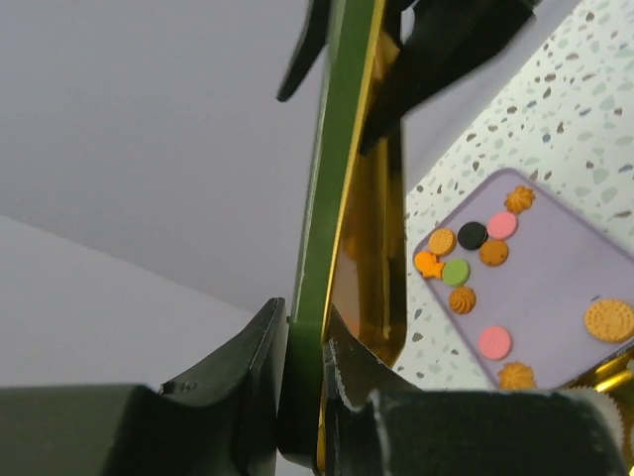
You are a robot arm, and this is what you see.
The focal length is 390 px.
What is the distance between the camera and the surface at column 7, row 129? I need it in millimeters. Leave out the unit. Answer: 533
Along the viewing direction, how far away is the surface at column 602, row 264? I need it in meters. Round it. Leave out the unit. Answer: 0.45
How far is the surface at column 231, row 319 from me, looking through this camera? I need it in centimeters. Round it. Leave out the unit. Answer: 78
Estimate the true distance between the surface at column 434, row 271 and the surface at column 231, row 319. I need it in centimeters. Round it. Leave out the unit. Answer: 41
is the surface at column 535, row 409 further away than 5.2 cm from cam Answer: no
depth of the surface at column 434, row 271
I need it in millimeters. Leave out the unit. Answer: 620
